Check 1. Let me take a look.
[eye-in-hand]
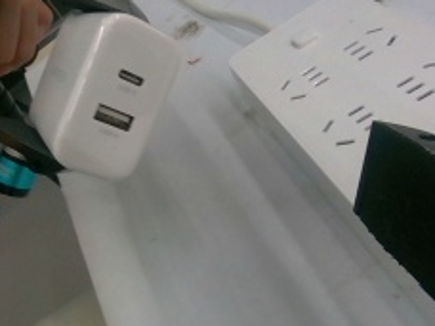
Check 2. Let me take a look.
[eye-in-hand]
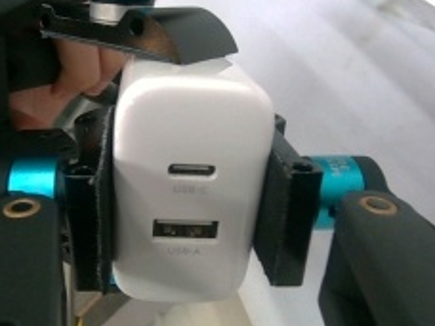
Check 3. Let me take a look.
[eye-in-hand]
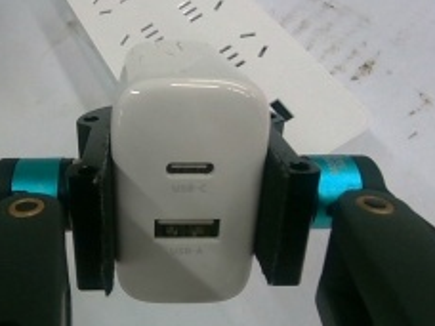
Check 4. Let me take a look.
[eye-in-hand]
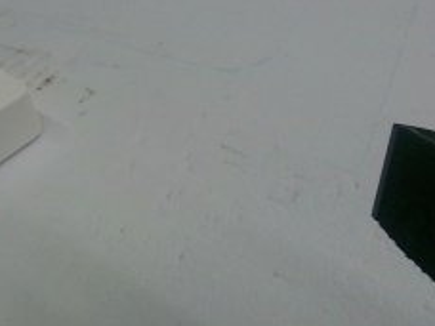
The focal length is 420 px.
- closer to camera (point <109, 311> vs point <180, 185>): Point <109, 311>
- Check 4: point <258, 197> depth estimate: 0.198 m
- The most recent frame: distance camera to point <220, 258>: 0.174 m
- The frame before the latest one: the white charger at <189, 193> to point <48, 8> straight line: 0.267 m
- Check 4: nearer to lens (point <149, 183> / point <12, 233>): Point <12, 233>
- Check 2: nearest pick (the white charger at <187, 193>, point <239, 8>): The white charger at <187, 193>
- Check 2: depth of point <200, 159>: 0.076 m
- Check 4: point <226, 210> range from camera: 0.192 m
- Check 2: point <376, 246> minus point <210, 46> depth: -0.022 m
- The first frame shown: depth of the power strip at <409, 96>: 0.204 m
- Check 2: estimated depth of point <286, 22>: 0.271 m
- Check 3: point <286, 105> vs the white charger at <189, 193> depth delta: 0.108 m
